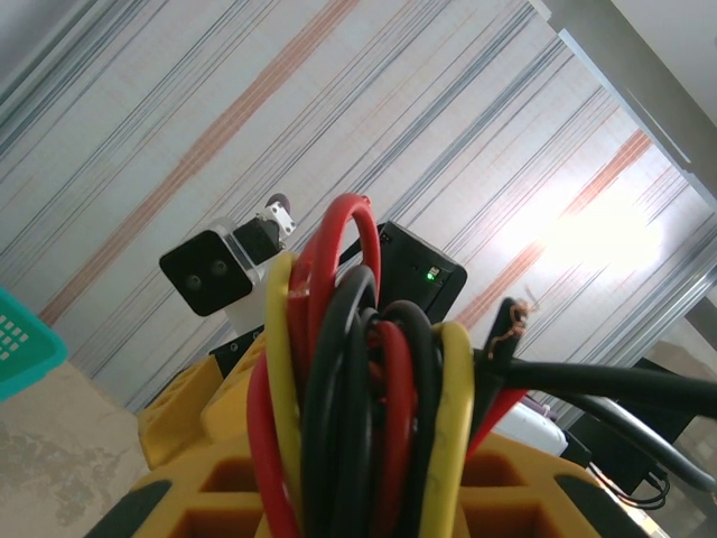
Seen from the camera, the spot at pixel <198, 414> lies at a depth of 0.191 m.
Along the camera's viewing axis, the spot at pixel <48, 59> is 0.663 m out.
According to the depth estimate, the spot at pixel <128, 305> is 0.729 m from the camera.
